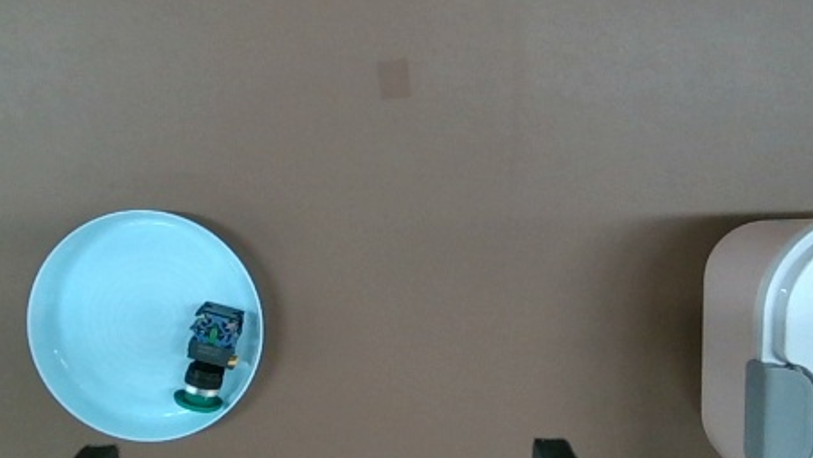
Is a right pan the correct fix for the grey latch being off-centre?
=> Yes.
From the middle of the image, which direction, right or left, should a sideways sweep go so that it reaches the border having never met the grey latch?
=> Left.
